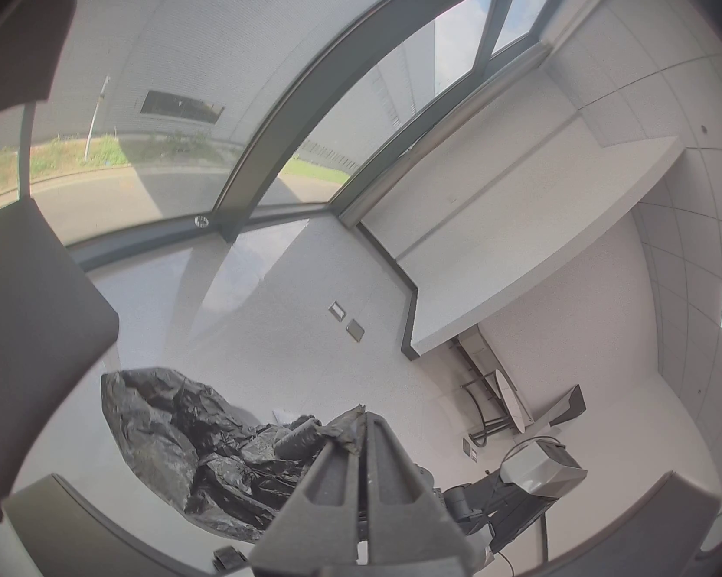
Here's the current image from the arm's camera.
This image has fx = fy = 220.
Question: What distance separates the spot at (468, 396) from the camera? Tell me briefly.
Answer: 2.2 meters.

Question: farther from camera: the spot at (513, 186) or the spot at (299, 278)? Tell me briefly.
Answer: It's the spot at (513, 186).

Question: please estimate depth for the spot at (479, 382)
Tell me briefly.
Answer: I'd say 2.5 meters.

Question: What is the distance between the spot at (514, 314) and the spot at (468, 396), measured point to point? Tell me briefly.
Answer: 1.0 meters or so.

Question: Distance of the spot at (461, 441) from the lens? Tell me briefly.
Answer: I'd estimate 1.5 meters.

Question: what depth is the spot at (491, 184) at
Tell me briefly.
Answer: 2.0 meters from the camera.

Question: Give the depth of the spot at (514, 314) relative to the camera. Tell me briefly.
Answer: Somewhere near 2.2 meters.

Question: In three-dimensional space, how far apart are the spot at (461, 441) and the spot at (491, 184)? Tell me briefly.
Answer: 2.4 meters

